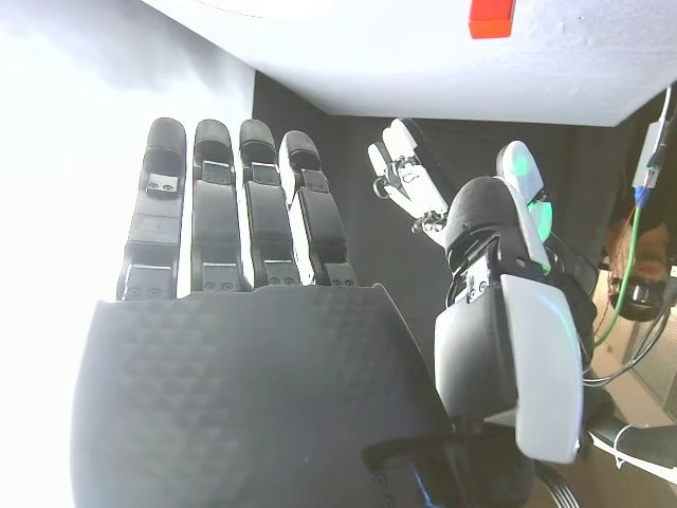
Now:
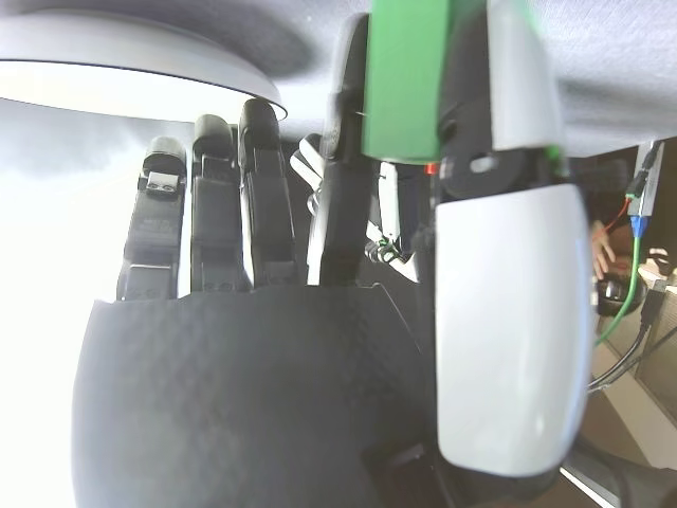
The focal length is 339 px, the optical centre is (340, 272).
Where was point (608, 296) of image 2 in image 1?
[635, 299]
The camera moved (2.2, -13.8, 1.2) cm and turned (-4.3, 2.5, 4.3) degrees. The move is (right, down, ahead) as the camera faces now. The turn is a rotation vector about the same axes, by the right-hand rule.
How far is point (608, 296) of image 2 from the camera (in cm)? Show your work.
Same point in image 1: (635, 299)
Lens distortion: too large to triangulate
Depth ≈ 105.9 cm
